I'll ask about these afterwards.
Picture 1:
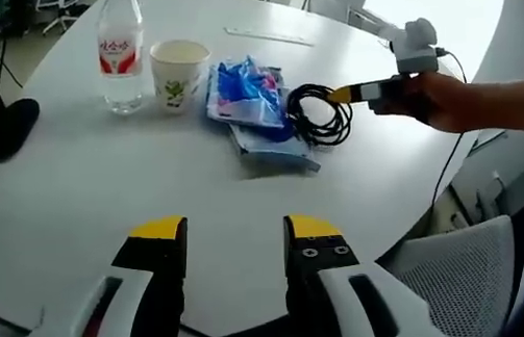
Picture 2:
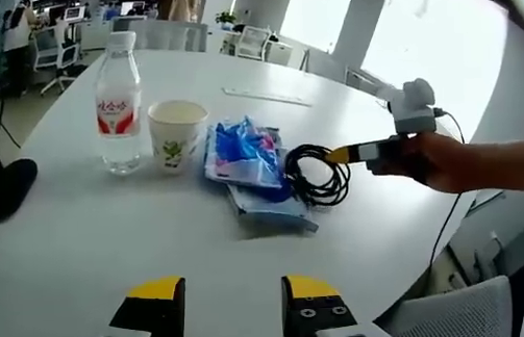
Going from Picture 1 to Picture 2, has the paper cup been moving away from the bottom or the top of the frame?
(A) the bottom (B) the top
(B) the top
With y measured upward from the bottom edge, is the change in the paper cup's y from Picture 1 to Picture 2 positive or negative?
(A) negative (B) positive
(A) negative
